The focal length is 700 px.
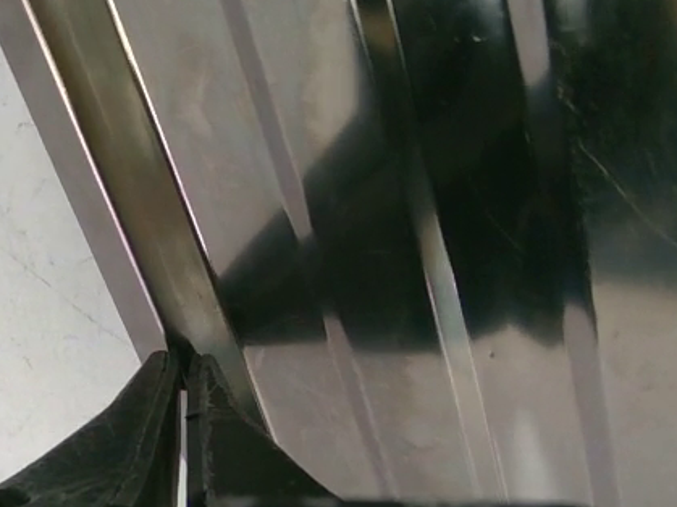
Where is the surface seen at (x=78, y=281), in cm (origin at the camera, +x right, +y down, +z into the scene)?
(-6.2, 0.7, 15.8)

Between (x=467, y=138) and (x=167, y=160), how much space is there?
2.14 inches

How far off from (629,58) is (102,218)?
97mm

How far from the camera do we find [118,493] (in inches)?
2.84

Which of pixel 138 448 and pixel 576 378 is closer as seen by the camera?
pixel 138 448

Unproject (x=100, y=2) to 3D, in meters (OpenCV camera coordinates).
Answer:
(-0.042, -0.044, 0.119)

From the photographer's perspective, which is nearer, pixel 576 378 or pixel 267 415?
pixel 576 378

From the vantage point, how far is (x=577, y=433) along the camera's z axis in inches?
5.53

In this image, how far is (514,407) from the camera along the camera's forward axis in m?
0.14

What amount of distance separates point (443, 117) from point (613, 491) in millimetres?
84

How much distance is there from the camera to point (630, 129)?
0.11 metres

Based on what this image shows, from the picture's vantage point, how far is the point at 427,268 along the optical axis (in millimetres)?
130

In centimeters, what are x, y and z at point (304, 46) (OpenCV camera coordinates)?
(-0.6, -3.3, 11.5)

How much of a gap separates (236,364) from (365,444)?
0.03 metres

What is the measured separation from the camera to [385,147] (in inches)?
4.74

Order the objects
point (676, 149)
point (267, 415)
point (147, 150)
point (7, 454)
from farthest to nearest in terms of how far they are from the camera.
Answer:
1. point (7, 454)
2. point (267, 415)
3. point (147, 150)
4. point (676, 149)

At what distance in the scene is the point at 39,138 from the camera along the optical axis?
0.466ft

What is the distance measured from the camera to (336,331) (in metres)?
0.14

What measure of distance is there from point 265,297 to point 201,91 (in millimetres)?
43

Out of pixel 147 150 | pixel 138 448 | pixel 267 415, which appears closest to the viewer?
pixel 138 448

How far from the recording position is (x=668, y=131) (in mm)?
110

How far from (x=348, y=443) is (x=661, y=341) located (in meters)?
0.07
